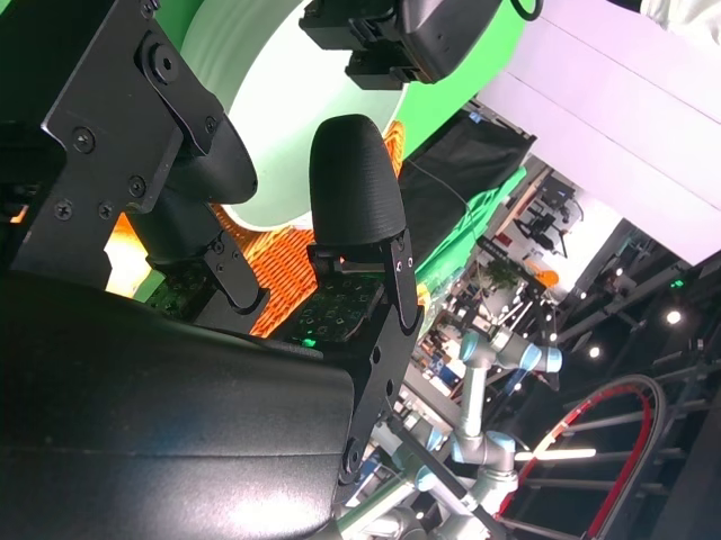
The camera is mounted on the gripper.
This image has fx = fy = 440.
Along the camera's viewing axis, the spot at pixel [617, 475] is 407.1 centimetres out.
Measured from the camera, the spot at pixel [468, 86] is 82.2 centimetres away.
The additional distance from the camera to the spot at pixel [601, 51], beyond the spot at pixel [429, 104], is 144.6 centimetres.
